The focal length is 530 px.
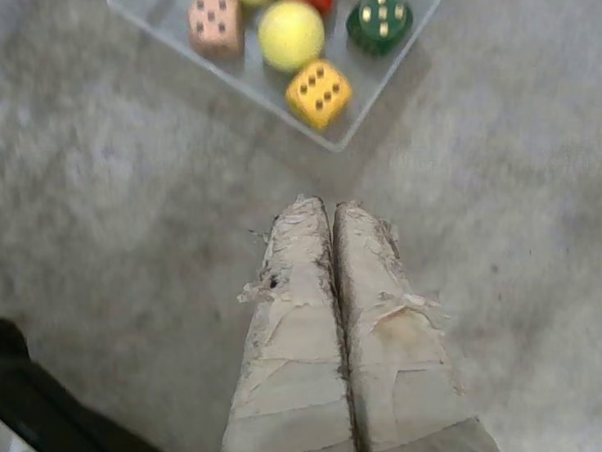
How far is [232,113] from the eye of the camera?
563mm

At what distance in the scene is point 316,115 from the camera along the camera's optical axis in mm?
511

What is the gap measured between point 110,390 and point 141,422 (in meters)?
0.048

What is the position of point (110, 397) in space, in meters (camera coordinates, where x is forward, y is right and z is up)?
(0.556, -0.209, -0.187)

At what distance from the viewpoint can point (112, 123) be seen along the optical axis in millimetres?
563

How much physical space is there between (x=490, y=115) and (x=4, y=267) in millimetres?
548

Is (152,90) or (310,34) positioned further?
(152,90)

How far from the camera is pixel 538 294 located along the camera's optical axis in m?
0.560

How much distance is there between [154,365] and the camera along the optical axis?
55.7 cm

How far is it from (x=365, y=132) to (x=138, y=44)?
260 mm

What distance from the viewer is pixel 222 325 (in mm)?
558

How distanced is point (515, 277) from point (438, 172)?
0.453 ft

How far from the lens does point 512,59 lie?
0.565 m

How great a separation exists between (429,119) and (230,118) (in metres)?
0.210

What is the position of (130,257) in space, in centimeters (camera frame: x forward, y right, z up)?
(56.0, -18.5, -3.4)

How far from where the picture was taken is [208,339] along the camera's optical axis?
21.94 inches

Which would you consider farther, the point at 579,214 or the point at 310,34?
the point at 579,214

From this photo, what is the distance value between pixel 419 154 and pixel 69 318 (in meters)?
0.417

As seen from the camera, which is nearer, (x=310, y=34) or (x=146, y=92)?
(x=310, y=34)

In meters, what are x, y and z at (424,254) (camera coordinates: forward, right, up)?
(0.560, 0.130, -0.031)

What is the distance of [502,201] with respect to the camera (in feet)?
1.843
